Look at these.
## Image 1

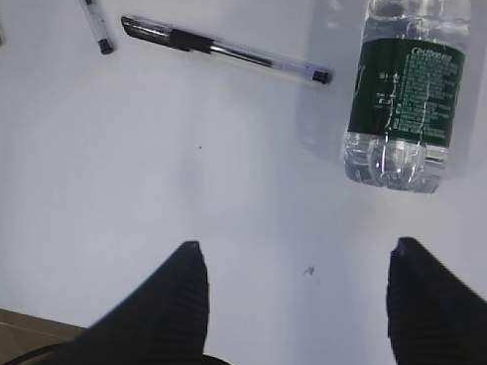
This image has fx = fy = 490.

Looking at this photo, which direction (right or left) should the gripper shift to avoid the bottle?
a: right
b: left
b
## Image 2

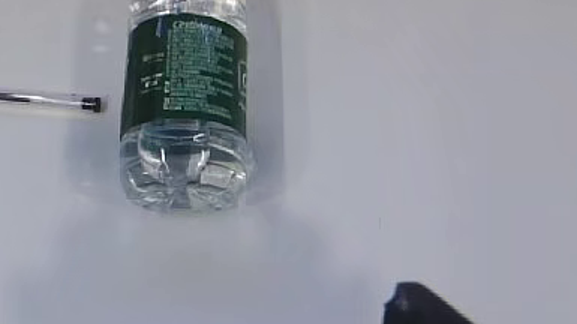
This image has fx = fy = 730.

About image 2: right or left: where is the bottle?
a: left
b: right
a
